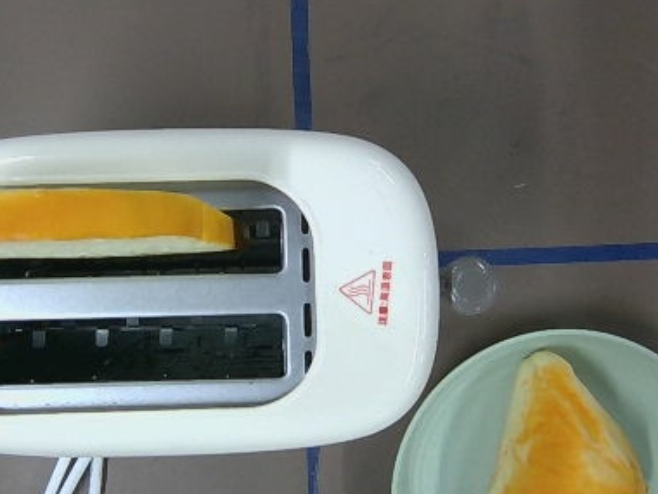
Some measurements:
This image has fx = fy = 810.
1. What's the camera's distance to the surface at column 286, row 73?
47.0cm
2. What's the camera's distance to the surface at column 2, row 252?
27.2cm
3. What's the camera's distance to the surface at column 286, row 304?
32.0cm
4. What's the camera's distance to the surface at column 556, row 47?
47.6cm
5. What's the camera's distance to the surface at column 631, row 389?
48.9cm
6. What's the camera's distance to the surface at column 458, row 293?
34.0cm
